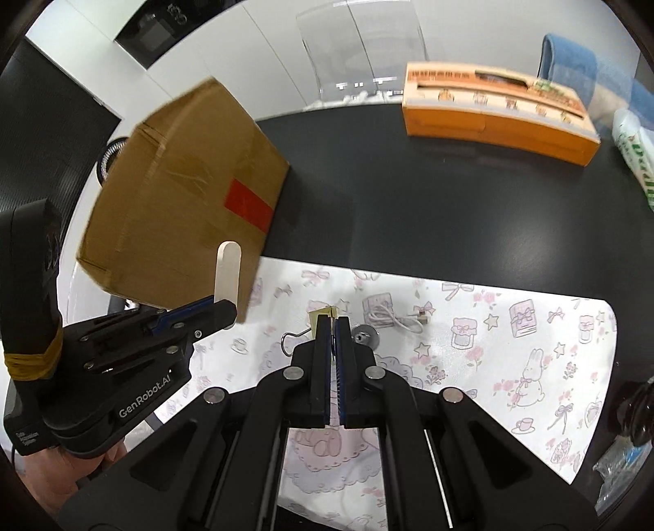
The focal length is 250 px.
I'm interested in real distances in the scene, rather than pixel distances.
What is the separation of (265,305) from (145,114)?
5.278ft

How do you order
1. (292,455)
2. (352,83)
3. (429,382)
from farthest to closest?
(352,83) → (292,455) → (429,382)

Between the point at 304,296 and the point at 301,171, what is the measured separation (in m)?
0.217

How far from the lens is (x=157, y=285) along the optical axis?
223 mm

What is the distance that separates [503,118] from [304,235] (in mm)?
350

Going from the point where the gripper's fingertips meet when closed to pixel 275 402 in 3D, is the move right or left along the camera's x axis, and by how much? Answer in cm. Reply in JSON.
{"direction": "left", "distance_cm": 1.7}

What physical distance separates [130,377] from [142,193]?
19.1 centimetres

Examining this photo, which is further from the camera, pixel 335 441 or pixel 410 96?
pixel 410 96

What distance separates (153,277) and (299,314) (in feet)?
0.639

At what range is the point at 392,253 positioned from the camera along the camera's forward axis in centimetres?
31.8

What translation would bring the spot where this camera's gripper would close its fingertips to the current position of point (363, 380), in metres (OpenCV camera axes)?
(0.011, 0.006, -0.049)

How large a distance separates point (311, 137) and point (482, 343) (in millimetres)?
440

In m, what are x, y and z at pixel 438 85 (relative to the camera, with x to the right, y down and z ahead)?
(0.171, -0.270, 0.295)

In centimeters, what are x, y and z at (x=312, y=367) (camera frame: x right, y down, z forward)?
(-0.6, 4.1, 8.8)

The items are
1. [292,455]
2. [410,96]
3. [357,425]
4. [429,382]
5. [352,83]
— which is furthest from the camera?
[352,83]

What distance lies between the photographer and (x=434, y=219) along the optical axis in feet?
1.018

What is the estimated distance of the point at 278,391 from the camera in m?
0.072

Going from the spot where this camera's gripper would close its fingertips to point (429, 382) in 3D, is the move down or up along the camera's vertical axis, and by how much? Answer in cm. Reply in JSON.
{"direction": "down", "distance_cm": 10.7}

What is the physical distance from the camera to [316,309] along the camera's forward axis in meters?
0.330

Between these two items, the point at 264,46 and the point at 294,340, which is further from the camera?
the point at 264,46

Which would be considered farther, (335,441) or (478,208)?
(478,208)

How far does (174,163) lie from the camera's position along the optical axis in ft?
0.722

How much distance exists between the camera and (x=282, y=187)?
42.1 centimetres

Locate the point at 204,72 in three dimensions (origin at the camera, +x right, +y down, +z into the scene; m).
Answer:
(-0.714, -1.070, 1.020)

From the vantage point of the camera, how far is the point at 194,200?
256mm

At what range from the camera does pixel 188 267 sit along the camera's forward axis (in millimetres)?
261

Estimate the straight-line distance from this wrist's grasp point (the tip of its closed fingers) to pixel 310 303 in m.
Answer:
0.209
